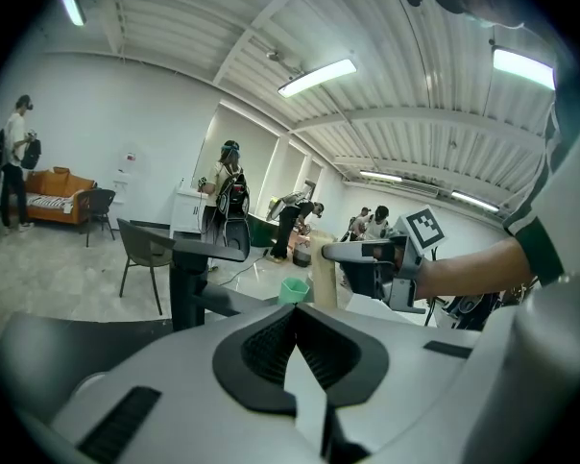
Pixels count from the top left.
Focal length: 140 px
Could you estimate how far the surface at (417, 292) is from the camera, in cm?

17.2

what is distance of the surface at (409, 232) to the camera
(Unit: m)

0.168

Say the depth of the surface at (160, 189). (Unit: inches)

76.1

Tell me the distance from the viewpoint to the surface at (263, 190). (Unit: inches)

133.1

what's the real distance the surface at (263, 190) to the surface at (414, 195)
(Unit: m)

4.285

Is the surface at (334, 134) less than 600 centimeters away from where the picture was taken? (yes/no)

yes

